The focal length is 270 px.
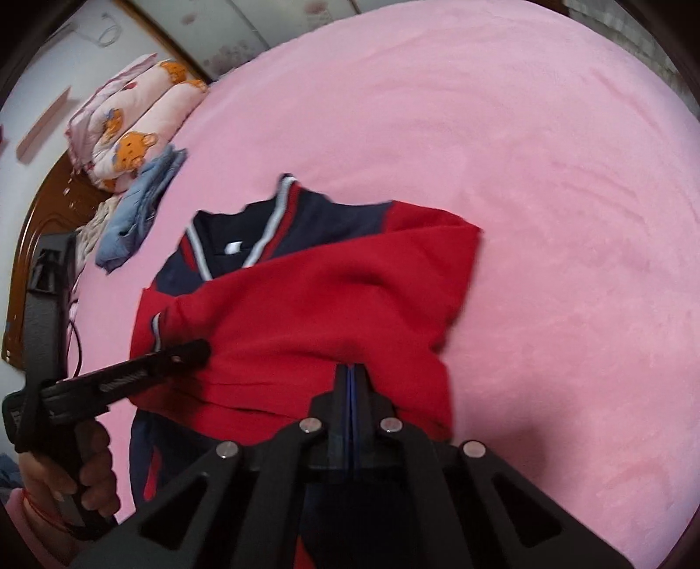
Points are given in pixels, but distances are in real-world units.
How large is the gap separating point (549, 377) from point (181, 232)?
0.382m

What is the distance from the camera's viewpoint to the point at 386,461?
0.067 metres

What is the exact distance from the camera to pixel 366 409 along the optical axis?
8.7 cm

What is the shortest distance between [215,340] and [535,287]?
192 mm

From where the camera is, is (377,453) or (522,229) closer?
(377,453)

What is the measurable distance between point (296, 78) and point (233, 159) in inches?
9.65

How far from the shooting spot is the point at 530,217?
0.116 metres

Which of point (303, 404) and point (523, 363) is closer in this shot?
point (523, 363)

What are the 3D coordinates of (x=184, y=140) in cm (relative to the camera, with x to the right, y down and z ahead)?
(-50.2, -48.3, 58.3)

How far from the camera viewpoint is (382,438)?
7.4cm

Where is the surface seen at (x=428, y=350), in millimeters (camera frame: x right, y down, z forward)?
(34, 22, 114)

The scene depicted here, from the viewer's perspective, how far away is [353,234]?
0.152 metres

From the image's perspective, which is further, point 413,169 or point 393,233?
point 413,169

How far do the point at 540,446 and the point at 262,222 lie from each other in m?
0.224

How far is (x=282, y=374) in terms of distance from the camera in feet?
0.437

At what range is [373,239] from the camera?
0.440ft

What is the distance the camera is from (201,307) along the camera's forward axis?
16.3cm

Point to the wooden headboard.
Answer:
[31, 244]
